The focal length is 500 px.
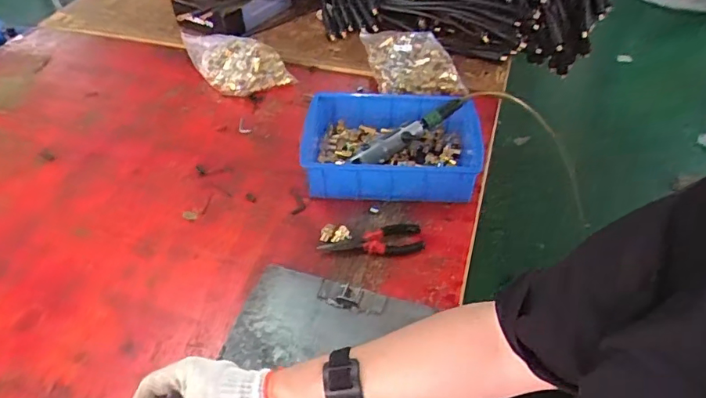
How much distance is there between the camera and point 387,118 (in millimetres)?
949

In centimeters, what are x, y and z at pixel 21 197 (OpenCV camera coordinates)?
(-58.3, -0.2, 88.3)

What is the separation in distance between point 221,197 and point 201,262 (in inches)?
5.18

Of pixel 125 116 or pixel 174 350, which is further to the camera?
pixel 125 116

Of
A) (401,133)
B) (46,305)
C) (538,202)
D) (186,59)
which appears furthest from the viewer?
(538,202)

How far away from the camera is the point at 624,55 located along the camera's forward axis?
2.433m

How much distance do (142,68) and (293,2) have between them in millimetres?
428

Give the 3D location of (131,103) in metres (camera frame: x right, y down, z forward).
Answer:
(-0.467, -0.201, 1.060)

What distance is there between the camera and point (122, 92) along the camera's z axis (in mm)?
1094

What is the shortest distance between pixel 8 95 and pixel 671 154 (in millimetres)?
2181

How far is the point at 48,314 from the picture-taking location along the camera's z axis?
0.714m

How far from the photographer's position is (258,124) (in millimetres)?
1005

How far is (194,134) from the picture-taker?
994 mm

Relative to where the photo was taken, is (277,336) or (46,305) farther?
(46,305)

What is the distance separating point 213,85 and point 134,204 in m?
0.335

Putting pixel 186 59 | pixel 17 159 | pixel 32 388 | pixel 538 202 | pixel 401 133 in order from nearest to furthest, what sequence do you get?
pixel 32 388, pixel 401 133, pixel 17 159, pixel 186 59, pixel 538 202

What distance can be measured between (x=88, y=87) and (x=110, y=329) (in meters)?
0.656

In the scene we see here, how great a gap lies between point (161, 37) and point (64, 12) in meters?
0.370

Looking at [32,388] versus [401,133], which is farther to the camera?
[401,133]

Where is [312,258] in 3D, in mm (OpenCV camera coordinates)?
(-63, 93, 783)

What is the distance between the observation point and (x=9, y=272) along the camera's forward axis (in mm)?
769

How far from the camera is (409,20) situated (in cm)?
118.9

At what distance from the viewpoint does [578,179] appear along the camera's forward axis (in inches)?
80.48
